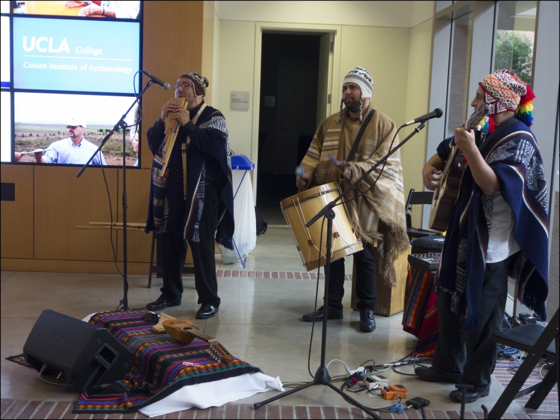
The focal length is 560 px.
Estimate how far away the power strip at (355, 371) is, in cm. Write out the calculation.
Edges: (346, 370), (364, 369)
Real size ≈ 9.6 cm
Size in pixels = √((364 - 346)² + (370 - 369)²) = 18 px
Depth = focal length × real size / size in pixels = 560 × 9.6 / 18 = 298.7 cm
